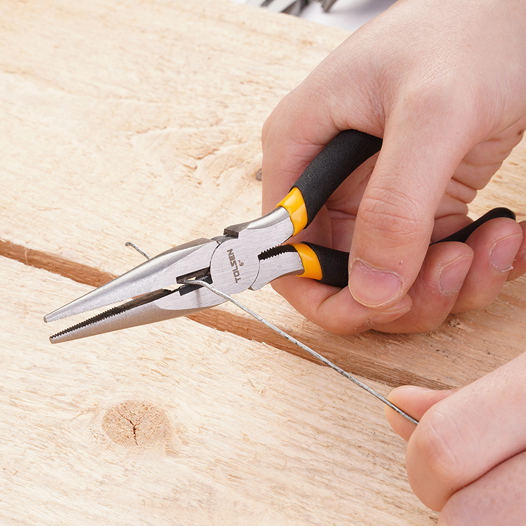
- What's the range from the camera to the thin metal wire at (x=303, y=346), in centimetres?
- 27.6 centimetres
